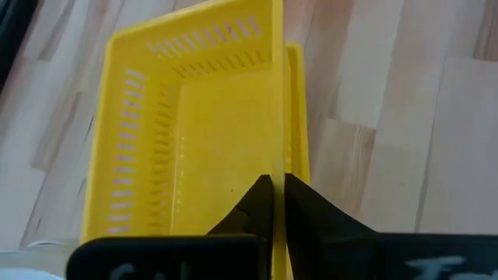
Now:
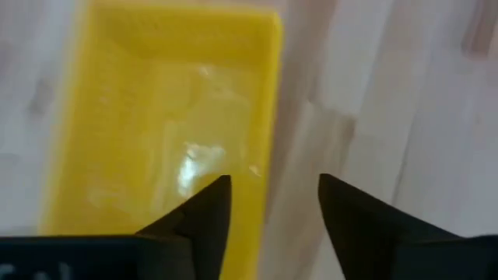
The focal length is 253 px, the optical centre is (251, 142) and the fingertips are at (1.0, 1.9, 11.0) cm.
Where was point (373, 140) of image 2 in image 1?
[394, 147]
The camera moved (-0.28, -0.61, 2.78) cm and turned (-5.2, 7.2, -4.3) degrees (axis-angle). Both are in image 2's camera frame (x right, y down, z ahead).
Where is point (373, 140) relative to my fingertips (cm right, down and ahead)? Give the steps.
In image 1: (394, 147)
Lens distortion: small
Corrected for the turn = (394, 147) rotated by (5.2, -7.2, 4.3) degrees = (355, 133)
Disparity in x = 355 - 373 = -18 px
Pixels from centre = 355 - 251 = 104 px
Depth = (focal length * move right - pixels from centre * move ahead) / disparity = (253 * (-0.28) - 104 * 2.78) / (-18) = (-70.84 - 289.12) / (-18) = -359.96 / (-18) = 20.0 cm
Right of the camera ~ 9.8 cm
Down from the camera ~ -0.2 cm
From the fingertips = (right, down, depth) - fingertips = (9.8, -0.2, 20.0) - (1.0, 1.9, 11.0) = (8.8, -2.1, 9.0) cm
Between the fingers? no
